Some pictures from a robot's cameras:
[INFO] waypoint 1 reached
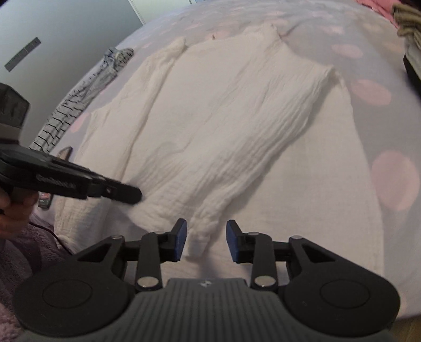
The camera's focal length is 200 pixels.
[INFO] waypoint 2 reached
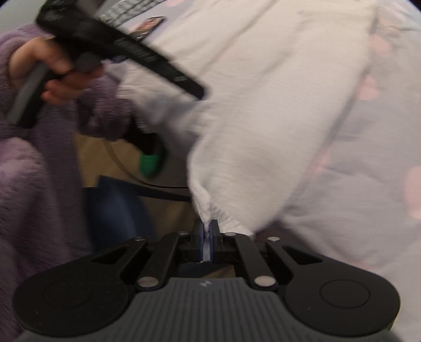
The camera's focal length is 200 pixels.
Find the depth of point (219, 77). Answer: Around 0.238 m.
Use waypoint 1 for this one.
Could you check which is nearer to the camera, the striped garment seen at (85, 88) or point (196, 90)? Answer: Point (196, 90).
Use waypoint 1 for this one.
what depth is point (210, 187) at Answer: Around 0.196 m.
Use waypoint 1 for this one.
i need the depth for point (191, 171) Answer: Around 0.208 m.
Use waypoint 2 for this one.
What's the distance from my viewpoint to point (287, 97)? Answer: Around 0.186 m.
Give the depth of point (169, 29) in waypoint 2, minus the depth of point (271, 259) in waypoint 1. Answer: 0.257 m.
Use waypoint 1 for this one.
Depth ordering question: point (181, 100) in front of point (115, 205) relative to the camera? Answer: No.
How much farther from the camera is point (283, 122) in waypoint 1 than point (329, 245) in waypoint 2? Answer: 0.055 m.
